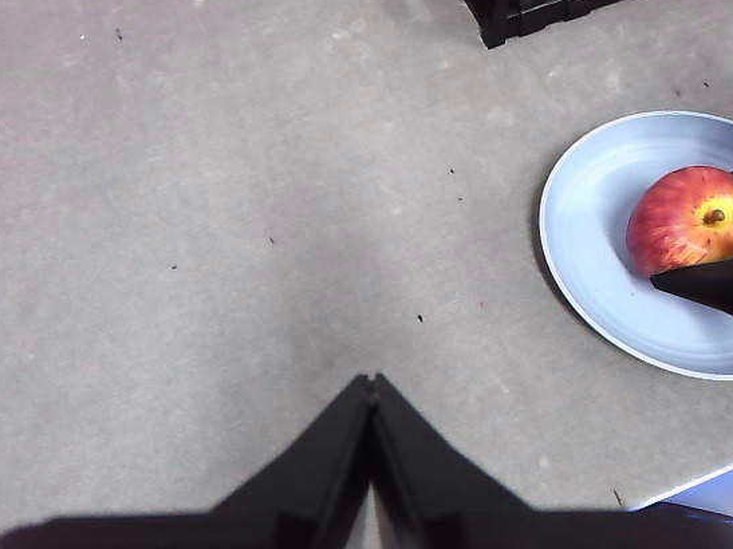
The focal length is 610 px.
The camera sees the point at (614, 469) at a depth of 36.3 cm.
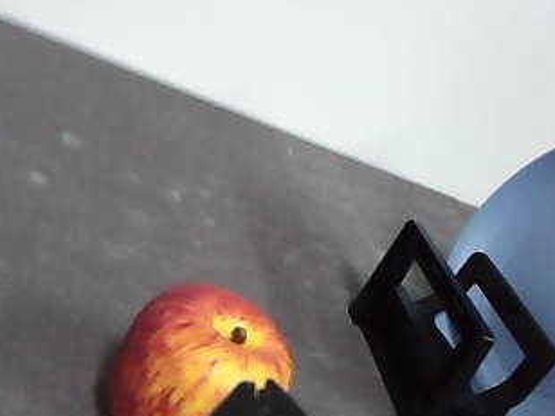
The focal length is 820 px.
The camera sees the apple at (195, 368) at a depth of 31.3 cm.
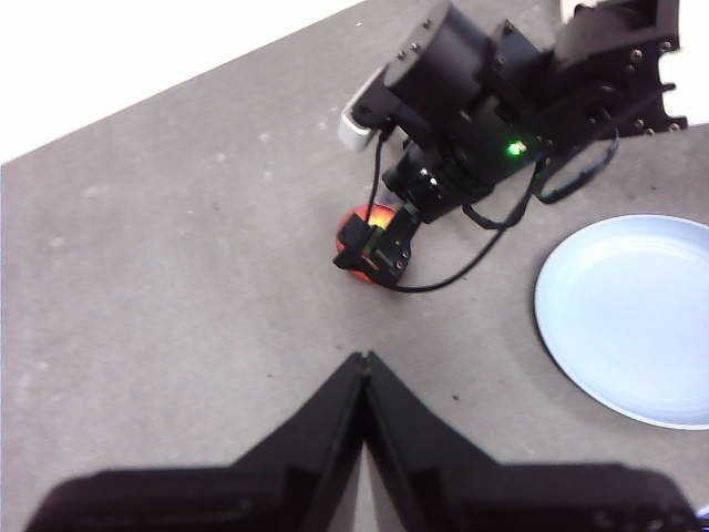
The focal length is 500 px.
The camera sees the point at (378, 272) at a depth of 42.8 cm.
